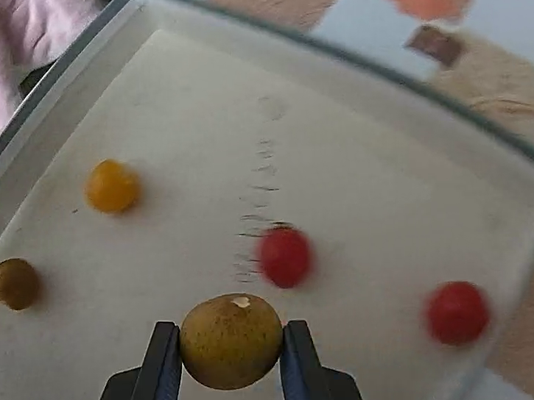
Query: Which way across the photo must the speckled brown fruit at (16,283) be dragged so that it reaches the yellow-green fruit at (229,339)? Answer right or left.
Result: Right.
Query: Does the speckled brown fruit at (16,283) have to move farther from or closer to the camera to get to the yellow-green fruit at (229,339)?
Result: Closer.
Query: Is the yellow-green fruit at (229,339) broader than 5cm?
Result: No.
